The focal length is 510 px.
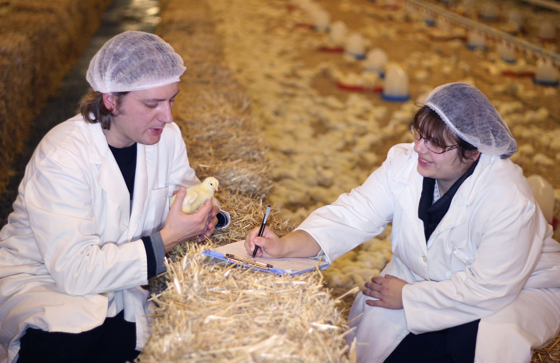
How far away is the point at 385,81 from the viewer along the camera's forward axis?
5.69 metres

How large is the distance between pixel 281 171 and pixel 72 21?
3.45m

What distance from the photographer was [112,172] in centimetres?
200

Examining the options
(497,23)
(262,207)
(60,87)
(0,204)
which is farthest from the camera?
(497,23)

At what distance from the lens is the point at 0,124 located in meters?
3.49

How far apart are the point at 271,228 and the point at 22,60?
291cm

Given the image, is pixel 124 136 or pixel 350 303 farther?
pixel 350 303

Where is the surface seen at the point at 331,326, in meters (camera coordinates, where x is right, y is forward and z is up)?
(0.15, 1.52, -0.43)

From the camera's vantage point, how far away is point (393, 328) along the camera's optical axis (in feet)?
6.93

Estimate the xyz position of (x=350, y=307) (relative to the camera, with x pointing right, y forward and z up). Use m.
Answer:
(0.40, 2.87, -0.71)

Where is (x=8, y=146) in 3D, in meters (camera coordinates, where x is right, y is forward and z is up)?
(-1.93, 3.62, 0.25)

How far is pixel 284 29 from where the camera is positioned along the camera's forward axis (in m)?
8.33

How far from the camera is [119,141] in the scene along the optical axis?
6.77ft

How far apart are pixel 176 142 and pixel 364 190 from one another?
0.89m

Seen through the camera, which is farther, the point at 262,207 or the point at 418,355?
the point at 262,207

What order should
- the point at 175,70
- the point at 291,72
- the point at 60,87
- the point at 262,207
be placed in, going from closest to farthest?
the point at 175,70 < the point at 262,207 < the point at 60,87 < the point at 291,72

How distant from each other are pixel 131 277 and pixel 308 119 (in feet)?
11.5

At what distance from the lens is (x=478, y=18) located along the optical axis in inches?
352

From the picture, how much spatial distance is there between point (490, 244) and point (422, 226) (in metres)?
0.31

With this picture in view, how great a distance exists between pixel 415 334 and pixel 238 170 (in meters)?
1.43

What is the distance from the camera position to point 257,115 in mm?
4973

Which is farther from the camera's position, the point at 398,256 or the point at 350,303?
the point at 350,303

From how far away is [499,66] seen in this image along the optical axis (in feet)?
21.4
